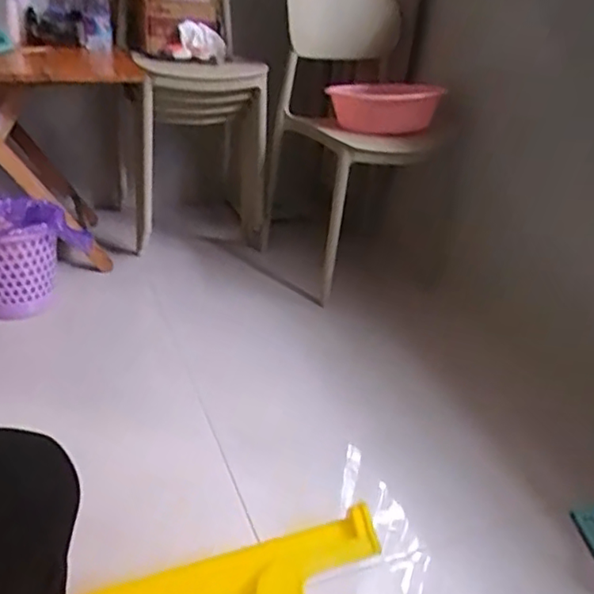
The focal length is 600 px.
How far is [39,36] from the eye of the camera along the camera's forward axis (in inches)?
56.33

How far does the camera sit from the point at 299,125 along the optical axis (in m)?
1.48

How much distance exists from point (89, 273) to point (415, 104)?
92.5 centimetres

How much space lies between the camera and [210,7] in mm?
1372

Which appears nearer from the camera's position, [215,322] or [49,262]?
[49,262]

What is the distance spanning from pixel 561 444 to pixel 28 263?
1.33m

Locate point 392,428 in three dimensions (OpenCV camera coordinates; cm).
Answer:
(25.4, 34.9, 158.7)

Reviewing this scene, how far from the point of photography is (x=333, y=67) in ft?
4.98

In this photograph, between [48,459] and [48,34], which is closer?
[48,459]

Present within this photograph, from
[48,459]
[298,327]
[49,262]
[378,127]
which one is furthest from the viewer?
[298,327]

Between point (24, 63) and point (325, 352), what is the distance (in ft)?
3.29

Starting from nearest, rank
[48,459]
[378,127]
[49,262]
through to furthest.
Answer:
[48,459] < [49,262] < [378,127]

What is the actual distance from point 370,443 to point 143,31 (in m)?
1.20

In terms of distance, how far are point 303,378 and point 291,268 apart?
300mm

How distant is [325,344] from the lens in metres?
1.60

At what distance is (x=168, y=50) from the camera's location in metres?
1.45

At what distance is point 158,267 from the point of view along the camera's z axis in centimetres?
165.4

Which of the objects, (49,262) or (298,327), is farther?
(298,327)

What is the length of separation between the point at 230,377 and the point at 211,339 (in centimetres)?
11.9

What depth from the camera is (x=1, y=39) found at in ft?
4.60

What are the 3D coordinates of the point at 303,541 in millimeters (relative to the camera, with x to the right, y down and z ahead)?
(6, 218, 533)

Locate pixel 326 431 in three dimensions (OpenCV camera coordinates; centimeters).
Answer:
(8.1, 36.4, 161.7)

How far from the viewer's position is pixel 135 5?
1434 millimetres
